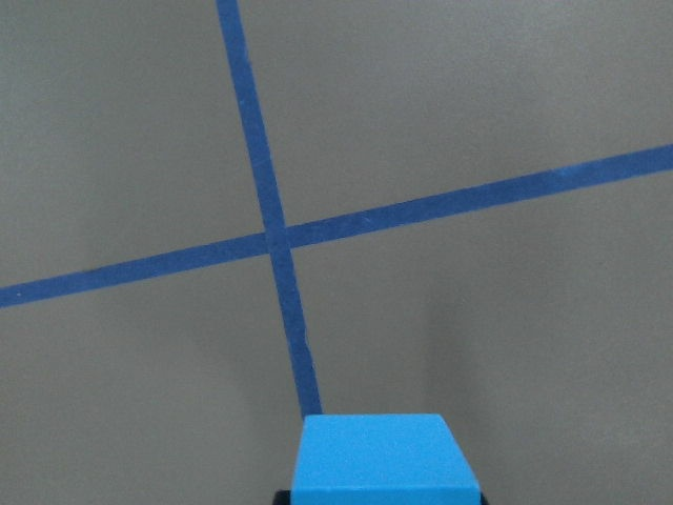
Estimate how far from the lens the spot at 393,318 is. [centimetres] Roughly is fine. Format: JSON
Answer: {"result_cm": 21}
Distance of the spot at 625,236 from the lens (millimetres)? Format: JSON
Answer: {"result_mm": 196}
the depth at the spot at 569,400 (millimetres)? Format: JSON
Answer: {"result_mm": 200}
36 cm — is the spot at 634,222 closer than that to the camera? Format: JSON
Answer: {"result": true}
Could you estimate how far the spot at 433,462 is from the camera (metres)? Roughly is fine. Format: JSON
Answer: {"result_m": 0.13}
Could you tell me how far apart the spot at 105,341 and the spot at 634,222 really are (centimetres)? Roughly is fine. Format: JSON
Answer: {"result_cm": 24}
